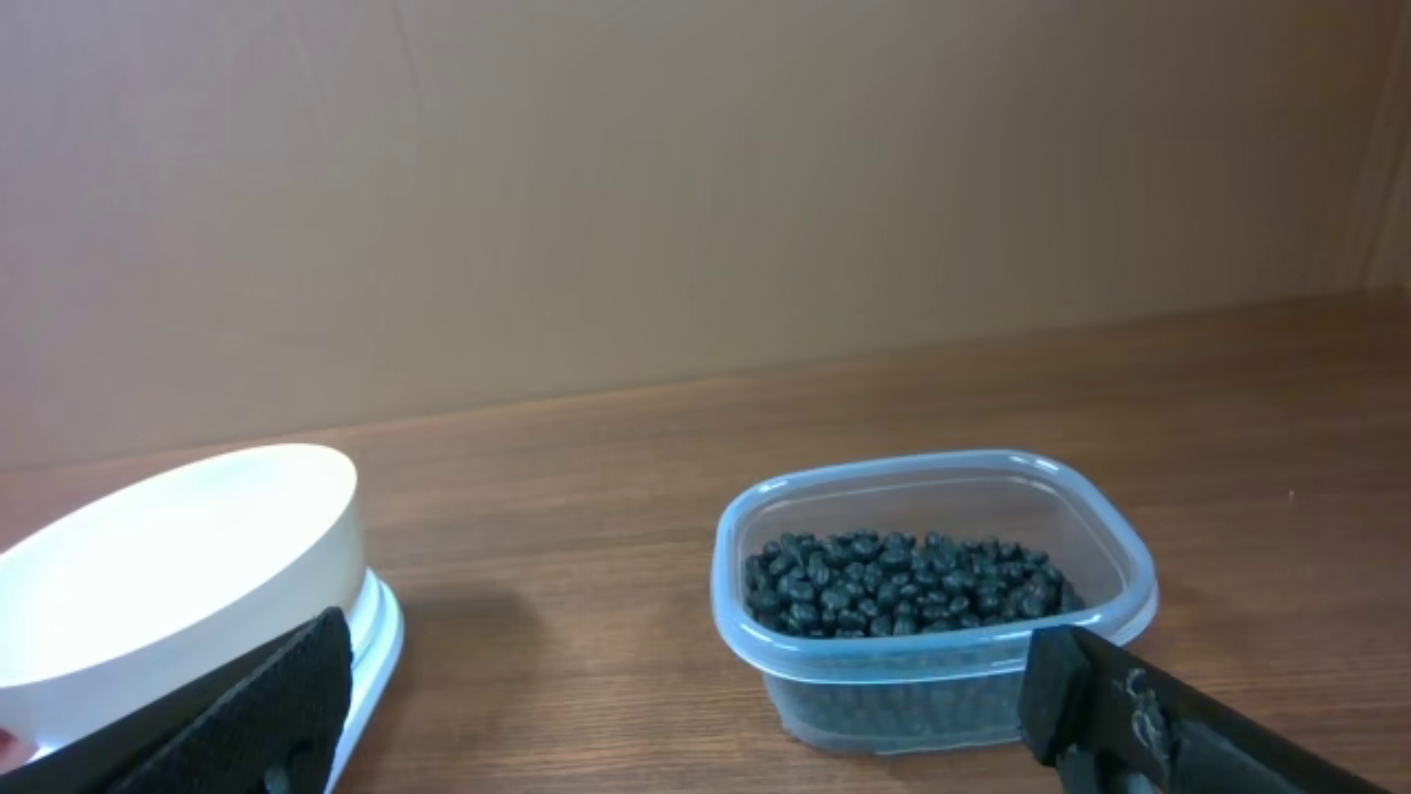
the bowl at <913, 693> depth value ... 0.253 m
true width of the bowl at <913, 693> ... 0.151 m
